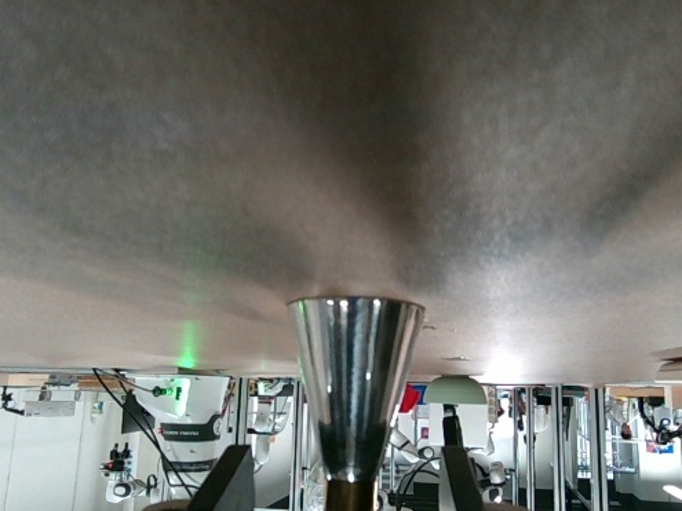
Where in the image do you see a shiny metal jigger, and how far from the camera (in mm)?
(353,382), 143 mm

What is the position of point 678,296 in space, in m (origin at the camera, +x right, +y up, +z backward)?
(0.082, -0.010, -0.123)

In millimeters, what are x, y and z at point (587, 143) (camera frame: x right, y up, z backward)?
(24, 11, -51)

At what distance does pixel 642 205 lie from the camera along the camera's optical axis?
66 millimetres

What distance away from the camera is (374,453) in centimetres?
14.5

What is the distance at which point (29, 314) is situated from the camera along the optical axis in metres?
0.20

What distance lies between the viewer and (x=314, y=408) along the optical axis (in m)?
0.15

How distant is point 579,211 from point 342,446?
0.326 ft

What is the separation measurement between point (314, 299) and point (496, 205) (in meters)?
0.08

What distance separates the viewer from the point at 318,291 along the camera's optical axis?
13.3 centimetres

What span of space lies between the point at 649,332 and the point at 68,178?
0.21 metres

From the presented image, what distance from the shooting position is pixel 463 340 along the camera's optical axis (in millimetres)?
255

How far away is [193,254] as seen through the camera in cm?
9.8

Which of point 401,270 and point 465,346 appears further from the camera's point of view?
point 465,346

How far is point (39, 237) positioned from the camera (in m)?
0.09

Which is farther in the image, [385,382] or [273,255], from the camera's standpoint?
[385,382]

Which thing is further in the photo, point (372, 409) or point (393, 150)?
point (372, 409)

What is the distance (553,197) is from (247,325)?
17.0cm
